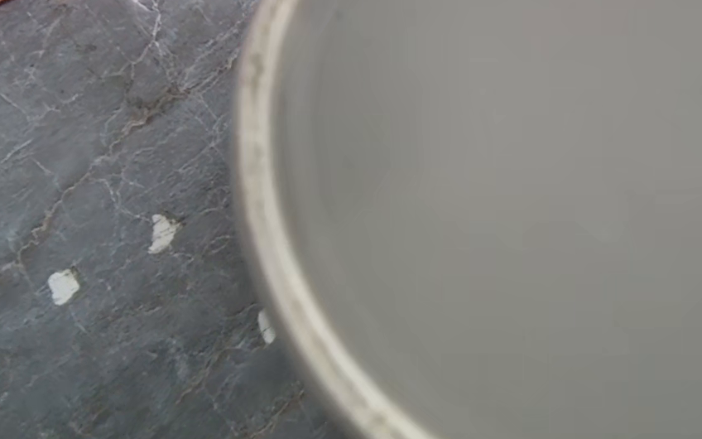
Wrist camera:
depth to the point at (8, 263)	16 centimetres.
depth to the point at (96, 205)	17 centimetres.
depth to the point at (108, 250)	17 centimetres.
